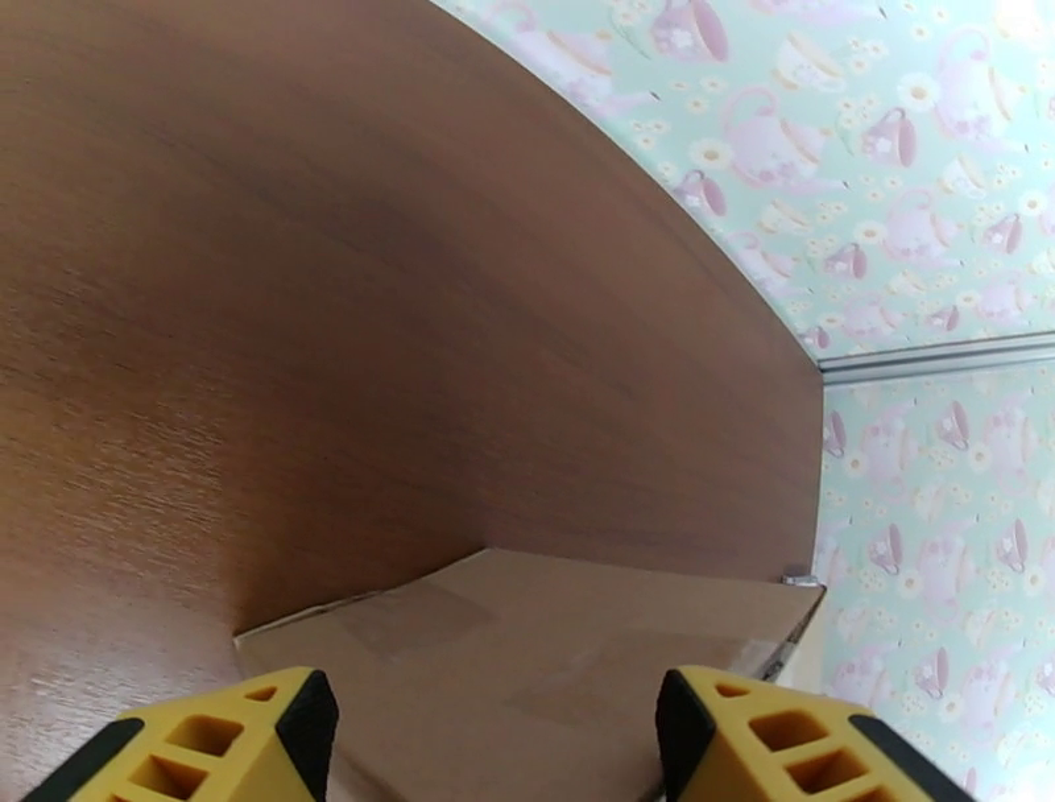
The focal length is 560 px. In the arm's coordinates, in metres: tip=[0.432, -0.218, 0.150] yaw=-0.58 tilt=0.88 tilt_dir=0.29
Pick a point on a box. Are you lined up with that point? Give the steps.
Box: at (496, 678)
Spot straight below the gripper: (280, 581)
Gap right in the picture ≈ 0.026 m
Gap up in the picture ≈ -0.013 m
Picture right, in the arm's axes = (cos(yaw), sin(yaw)) = (cos(-0.58), sin(-0.58)) = (0.836, -0.548)
Picture up, in the arm's axes = (-sin(yaw), cos(yaw)) = (0.548, 0.836)
Move = gap right · picture right + gap up · picture up = 0.026 · (0.836, -0.548) + (-0.013) · (0.548, 0.836) = (0.015, -0.025) m
New position = tip + move = (0.432, -0.218) + (0.015, -0.025) = (0.447, -0.243) m
Distance to move = √(0.015² + (-0.025)²) = 0.029 m
Lined up (within 0.02 m)? 0.029 ≥ 0.02, so no
